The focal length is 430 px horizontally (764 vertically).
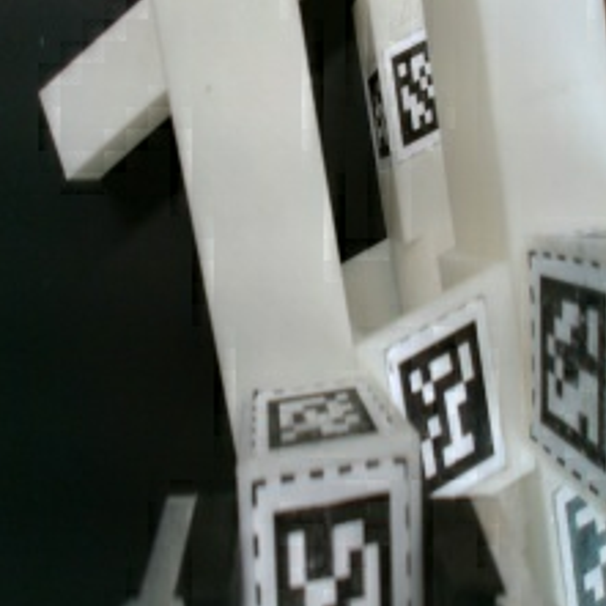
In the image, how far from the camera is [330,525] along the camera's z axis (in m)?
0.070

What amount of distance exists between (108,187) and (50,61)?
3.8 cm

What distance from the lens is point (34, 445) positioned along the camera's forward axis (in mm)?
203

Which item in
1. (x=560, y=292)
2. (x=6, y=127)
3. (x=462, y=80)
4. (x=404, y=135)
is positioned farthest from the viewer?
(x=6, y=127)

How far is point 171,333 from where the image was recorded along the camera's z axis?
0.659 feet

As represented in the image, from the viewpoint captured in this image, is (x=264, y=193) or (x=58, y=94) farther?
(x=58, y=94)

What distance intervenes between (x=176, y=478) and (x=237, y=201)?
0.125 metres

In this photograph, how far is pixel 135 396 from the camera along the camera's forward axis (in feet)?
0.665

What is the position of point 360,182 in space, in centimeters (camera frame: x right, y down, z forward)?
(2.6, -3.1, 19.8)

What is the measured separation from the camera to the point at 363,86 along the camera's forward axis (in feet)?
0.628

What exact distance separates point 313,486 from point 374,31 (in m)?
0.121

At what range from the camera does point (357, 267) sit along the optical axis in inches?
7.58

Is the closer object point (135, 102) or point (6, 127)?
point (135, 102)

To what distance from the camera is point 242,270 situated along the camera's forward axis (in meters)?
0.107

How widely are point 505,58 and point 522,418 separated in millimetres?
50

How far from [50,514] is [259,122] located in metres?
0.168

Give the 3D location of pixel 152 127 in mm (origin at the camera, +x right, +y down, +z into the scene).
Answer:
(-62, -41, 178)

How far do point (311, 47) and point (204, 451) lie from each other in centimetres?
11.6

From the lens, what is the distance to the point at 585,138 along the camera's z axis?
0.104m

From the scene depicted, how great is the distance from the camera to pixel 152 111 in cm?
16.8

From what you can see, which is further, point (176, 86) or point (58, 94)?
point (58, 94)

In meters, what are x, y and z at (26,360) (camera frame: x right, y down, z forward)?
(-0.126, 0.015, 0.199)

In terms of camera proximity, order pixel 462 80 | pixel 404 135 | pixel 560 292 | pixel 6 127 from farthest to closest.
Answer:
pixel 6 127 > pixel 404 135 > pixel 462 80 > pixel 560 292
